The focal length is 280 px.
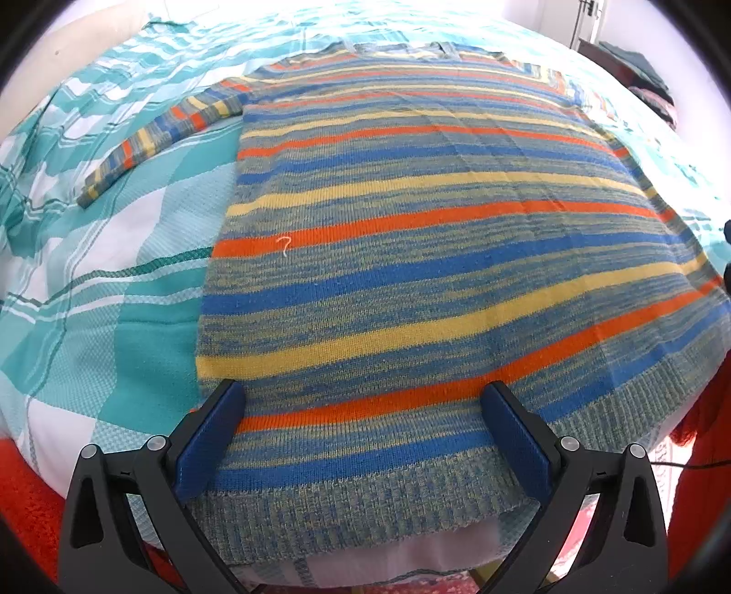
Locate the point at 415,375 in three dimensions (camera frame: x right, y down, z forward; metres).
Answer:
(0.019, 0.027, 0.099)

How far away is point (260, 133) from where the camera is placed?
174mm

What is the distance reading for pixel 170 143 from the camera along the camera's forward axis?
0.658 ft

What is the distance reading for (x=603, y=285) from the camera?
0.109 m

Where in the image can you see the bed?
(114, 283)

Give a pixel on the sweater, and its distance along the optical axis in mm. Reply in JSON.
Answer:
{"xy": [411, 283], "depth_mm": 115}

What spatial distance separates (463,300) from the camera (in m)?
0.111

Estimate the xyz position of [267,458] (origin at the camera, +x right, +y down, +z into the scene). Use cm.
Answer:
(-3.4, 5.6, 8.5)

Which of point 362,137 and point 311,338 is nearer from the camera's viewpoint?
point 311,338

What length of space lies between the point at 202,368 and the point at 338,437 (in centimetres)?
6.2

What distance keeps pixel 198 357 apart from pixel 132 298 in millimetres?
65

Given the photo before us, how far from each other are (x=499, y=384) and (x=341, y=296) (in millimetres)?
71

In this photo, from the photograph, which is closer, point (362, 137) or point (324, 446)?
point (324, 446)

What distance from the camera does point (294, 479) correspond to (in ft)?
0.265

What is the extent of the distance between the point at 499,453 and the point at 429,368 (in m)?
0.043

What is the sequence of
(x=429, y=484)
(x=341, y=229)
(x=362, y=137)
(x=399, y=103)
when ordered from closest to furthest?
1. (x=429, y=484)
2. (x=341, y=229)
3. (x=362, y=137)
4. (x=399, y=103)

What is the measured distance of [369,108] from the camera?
7.32 inches

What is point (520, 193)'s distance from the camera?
0.454 ft

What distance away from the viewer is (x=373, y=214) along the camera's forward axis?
0.436 feet
